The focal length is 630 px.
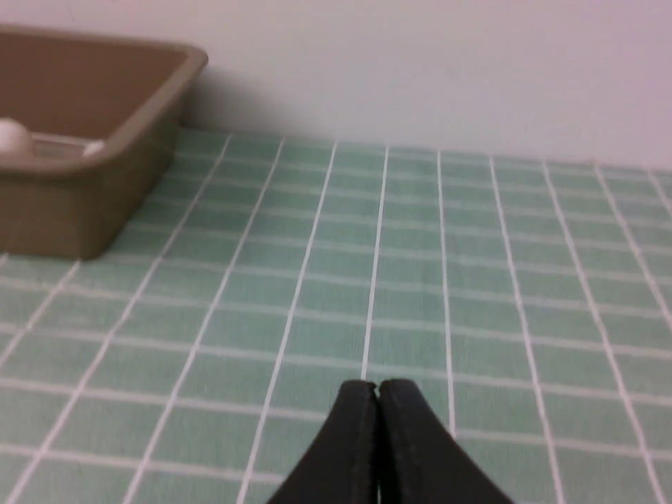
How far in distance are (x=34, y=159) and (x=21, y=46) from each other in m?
0.231

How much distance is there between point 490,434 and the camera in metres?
0.322

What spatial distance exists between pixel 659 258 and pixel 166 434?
36.8 centimetres

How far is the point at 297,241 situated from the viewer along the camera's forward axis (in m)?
0.460

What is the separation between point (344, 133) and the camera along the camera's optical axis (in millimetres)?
599

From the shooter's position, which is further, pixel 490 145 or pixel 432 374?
pixel 490 145

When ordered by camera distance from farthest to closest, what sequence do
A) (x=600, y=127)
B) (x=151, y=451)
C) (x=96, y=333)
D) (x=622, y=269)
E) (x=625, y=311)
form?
(x=600, y=127), (x=622, y=269), (x=625, y=311), (x=96, y=333), (x=151, y=451)

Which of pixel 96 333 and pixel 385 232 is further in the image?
pixel 385 232

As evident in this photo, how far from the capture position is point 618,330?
1.300 ft

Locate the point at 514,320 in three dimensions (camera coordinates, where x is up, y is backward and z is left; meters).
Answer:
(-0.044, -0.397, -0.113)

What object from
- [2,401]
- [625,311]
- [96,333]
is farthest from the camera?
[625,311]

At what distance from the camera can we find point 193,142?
0.583 meters

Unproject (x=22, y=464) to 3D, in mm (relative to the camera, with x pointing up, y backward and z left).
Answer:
(-97, -295, 143)

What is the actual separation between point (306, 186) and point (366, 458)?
1.474ft

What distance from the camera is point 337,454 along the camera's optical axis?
0.087 meters

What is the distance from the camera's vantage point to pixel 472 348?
374 millimetres

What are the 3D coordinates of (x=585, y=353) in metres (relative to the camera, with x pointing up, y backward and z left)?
(-0.061, -0.377, -0.150)

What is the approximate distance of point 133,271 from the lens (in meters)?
0.421

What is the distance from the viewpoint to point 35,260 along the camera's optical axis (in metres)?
0.423

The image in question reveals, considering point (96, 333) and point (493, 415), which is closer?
point (493, 415)

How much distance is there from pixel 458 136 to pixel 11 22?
1.338ft

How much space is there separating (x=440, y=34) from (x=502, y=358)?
0.298 metres

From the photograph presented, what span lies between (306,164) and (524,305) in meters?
0.239
